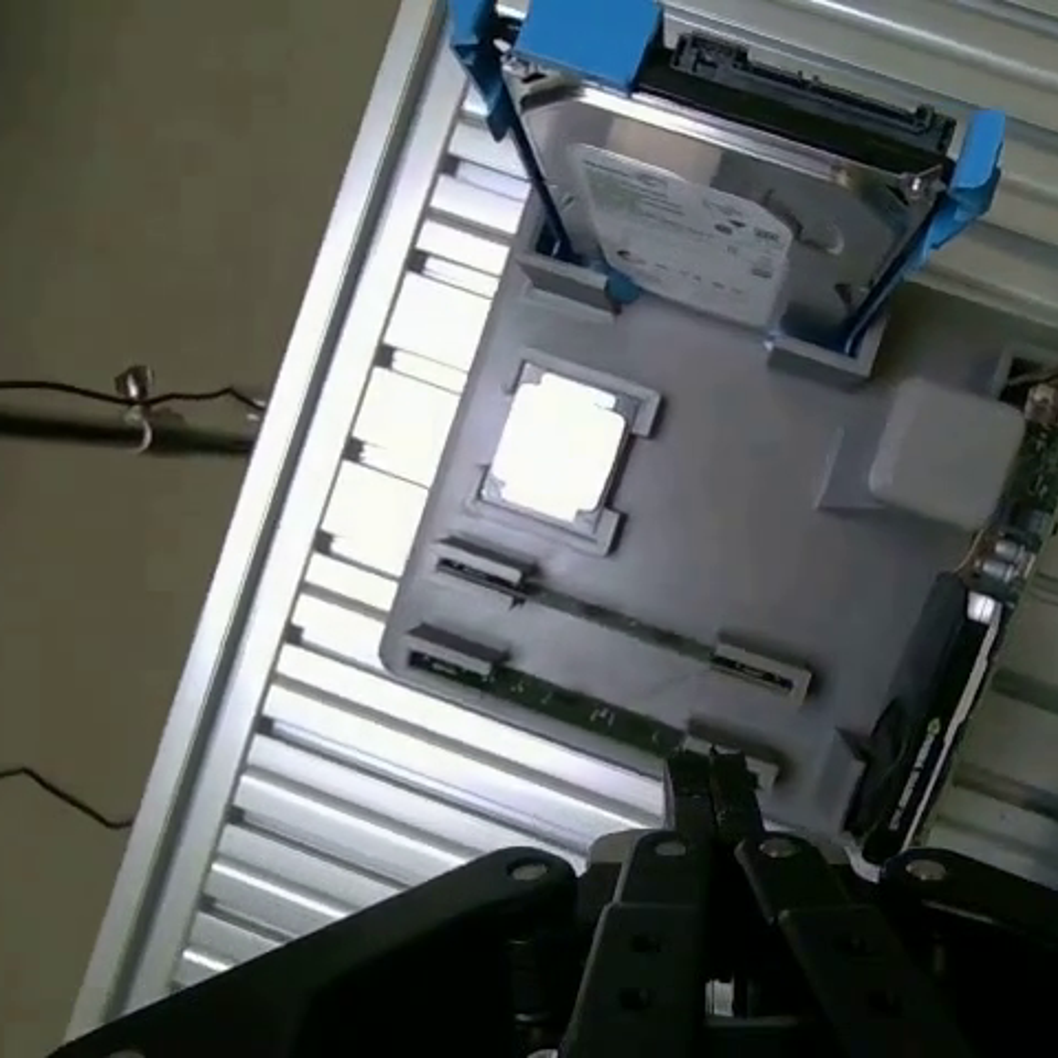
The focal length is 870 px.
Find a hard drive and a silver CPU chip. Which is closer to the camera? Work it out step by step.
Hard drive: pixel (697, 201), depth ≈ 22.0 cm
Silver CPU chip: pixel (563, 441), depth ≈ 32.0 cm
Comparison: 22.0 < 32.0
Closer to the camera: hard drive
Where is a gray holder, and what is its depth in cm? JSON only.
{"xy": [752, 530], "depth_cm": 32.9}
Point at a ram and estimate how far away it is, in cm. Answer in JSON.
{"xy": [571, 704], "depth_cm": 32.4}
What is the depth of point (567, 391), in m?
0.32
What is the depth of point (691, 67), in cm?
18.2
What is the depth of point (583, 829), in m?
0.34
